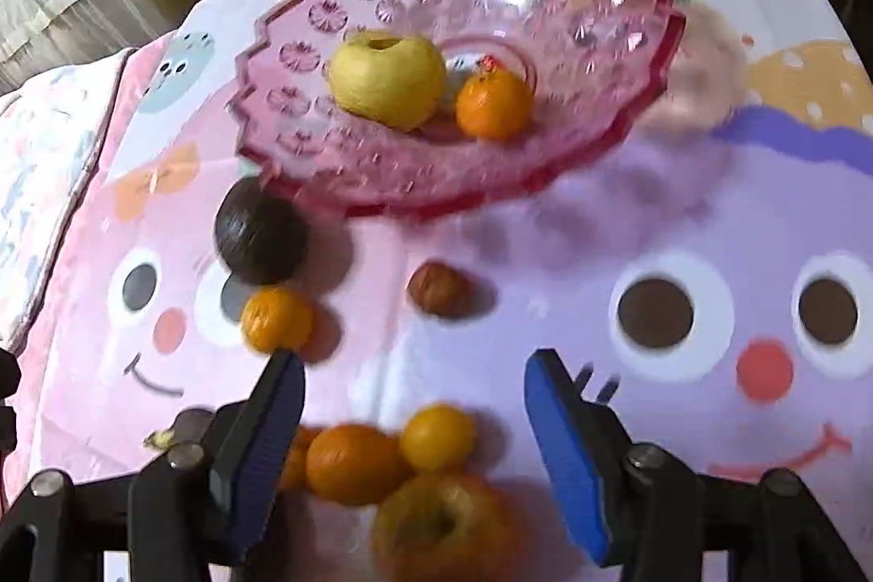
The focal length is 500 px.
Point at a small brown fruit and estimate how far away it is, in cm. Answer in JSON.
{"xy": [441, 290], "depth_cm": 23.9}
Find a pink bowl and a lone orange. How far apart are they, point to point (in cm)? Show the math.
Pink bowl: pixel (331, 175), depth: about 26.4 cm
Lone orange: pixel (276, 318), depth: about 25.4 cm
Difference across the image: about 8.2 cm
Depth difference = 26.4 - 25.4 = 1.0 cm
Total distance = sqrt(difference across the image^2 + depth difference^2) = sqrt(8.2^2 + 1.0^2) = 8.3 cm
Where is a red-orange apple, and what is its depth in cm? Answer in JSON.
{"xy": [449, 539], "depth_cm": 15.9}
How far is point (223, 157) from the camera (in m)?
0.37
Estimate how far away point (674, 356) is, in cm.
21.0
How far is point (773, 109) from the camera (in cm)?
24.3
